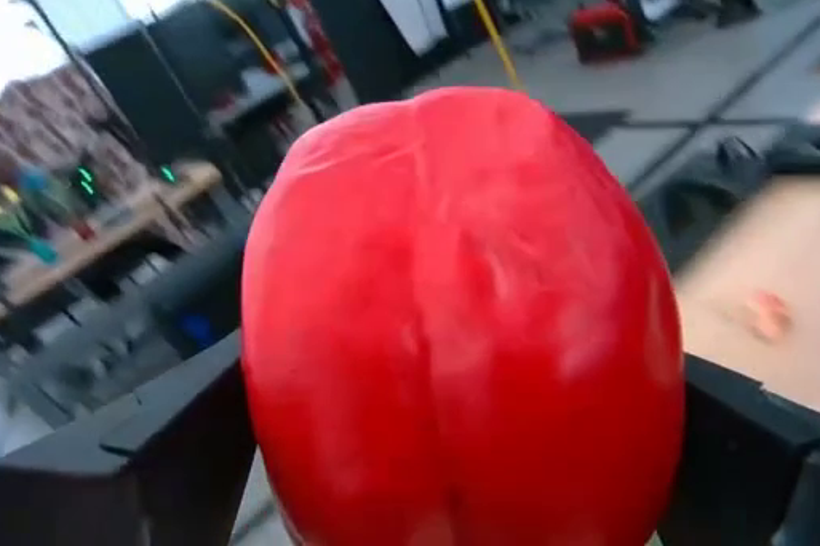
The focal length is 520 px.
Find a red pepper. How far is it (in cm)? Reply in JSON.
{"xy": [464, 356], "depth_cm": 6.5}
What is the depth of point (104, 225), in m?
2.610
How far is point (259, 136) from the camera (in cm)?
367.4
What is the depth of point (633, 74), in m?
3.405
